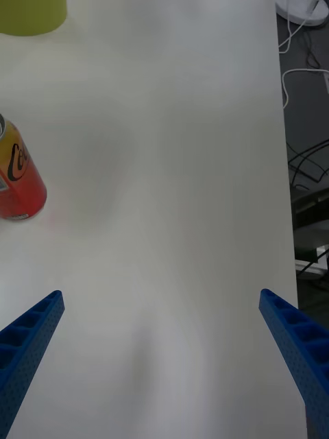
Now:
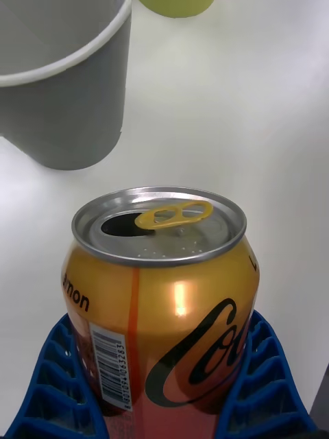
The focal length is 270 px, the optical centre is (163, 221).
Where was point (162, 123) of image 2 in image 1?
[35, 115]
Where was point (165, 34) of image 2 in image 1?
[22, 47]
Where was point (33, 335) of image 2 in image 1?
out of view
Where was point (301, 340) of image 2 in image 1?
[250, 272]
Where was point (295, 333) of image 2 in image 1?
[242, 267]
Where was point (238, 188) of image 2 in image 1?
[131, 149]
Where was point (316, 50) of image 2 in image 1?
[167, 34]
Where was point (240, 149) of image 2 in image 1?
[123, 117]
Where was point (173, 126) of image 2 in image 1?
[48, 115]
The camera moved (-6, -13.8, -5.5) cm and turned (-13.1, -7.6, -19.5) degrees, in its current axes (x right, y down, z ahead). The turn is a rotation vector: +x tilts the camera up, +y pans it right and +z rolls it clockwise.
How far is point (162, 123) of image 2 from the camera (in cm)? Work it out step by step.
Same point in image 1: (35, 115)
Lens distortion: small
With the camera's turn undone = (35, 115) rotated by (13.1, 7.6, 19.5) degrees = (118, 7)
Disparity in y = 7 − 123 = -116 px
Pixels from centre = 7 − 221 = -214 px
Depth = (focal length × move down − pixels from centre × move ahead) ÷ disparity = (270 × (-13.8) − (-214) × (-5.5)) ÷ (-116) = (-3726 − 1177) ÷ (-116) = -4903 ÷ (-116) = 42.3 cm
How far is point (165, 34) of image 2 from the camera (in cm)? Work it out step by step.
Same point in image 1: (22, 47)
Lens distortion: small
With the camera's turn undone = (22, 47) rotated by (13.1, 7.6, 19.5) degrees = (126, -85)
Disparity in y = -85 − 34 = -119 px
Pixels from centre = -85 − 221 = -306 px
Depth = (focal length × move down − pixels from centre × move ahead) ÷ disparity = (270 × (-13.8) − (-306) × (-5.5)) ÷ (-119) = (-3726 − 1683) ÷ (-119) = -5409 ÷ (-119) = 45.5 cm
